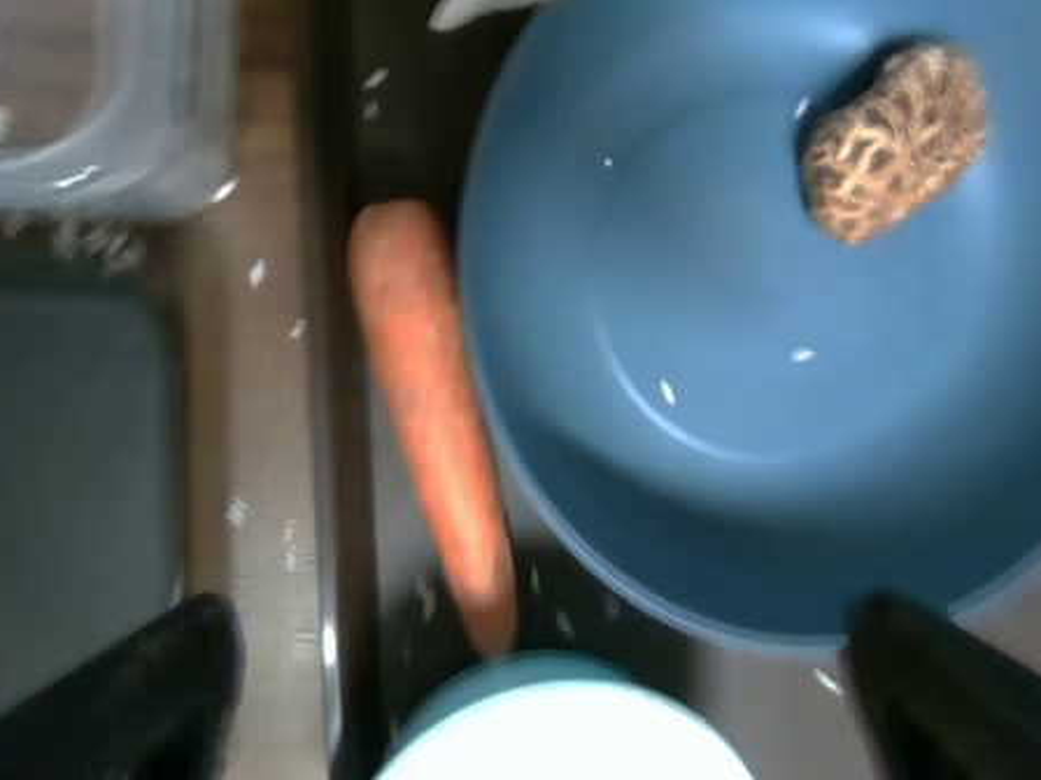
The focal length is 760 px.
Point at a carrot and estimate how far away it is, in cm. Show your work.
Position in the image: (401, 266)
Edges: (388, 202), (477, 650)
Span in pixels = √((477 - 388)² + (650 - 202)²) = 457 px
Actual span ≈ 13.0 cm
Distance from the camera = focal length · actual span / span in pixels = 760 · 13.0 / 457 = 21.6 cm
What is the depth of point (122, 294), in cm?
20.7
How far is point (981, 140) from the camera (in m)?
0.227
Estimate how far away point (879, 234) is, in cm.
23.4
